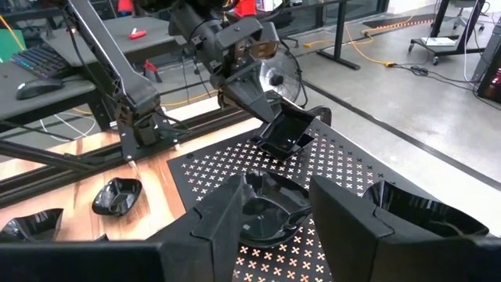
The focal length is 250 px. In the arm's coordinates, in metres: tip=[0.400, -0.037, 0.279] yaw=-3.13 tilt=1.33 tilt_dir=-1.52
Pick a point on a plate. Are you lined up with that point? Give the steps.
Plate: pixel (283, 134)
Spot straight below the gripper: below the picture
Gap right in the picture: about 0.010 m
Gap up in the picture: about 0.199 m
Picture right, in the arm's axes = (cos(yaw), sin(yaw)) = (cos(-3.13), sin(-3.13)) = (-1.000, -0.012)
Picture up, in the arm's axes = (-sin(yaw), cos(yaw)) = (0.012, -1.000)
Move = gap right * picture right + gap up * picture up = 0.010 * (-1.000, -0.012) + 0.199 * (0.012, -1.000) = (-0.008, -0.199) m
New position = tip + move = (0.400, -0.037) + (-0.008, -0.199) = (0.392, -0.236) m
Length of the move = sqrt((-0.008)^2 + (-0.199)^2) = 0.199 m
Lined up (within 0.02 m)? 0.199 >= 0.02, so no
